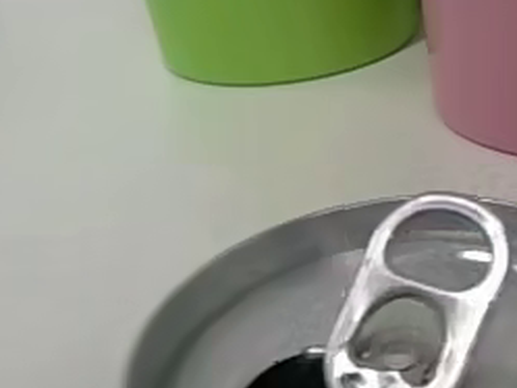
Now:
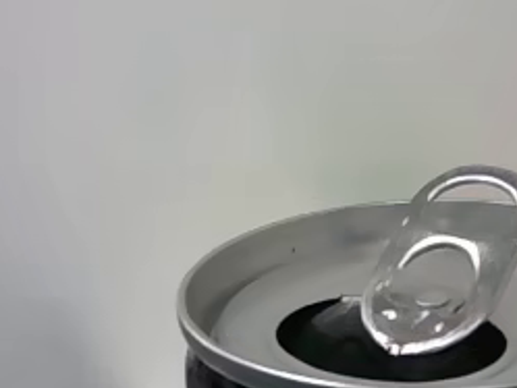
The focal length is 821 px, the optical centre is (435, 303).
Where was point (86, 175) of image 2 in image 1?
out of view
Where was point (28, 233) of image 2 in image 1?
out of view
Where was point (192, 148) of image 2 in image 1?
out of view
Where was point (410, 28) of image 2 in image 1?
out of view
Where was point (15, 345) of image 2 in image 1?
out of view
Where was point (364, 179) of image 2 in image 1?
out of view
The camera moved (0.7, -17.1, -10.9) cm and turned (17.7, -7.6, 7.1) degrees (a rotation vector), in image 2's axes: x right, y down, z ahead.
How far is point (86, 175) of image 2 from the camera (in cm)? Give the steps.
Match in image 1: out of view, so can't triangulate
Depth ≈ 84.4 cm
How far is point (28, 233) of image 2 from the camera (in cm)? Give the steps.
Match in image 1: out of view, so can't triangulate
Depth ≈ 98.4 cm
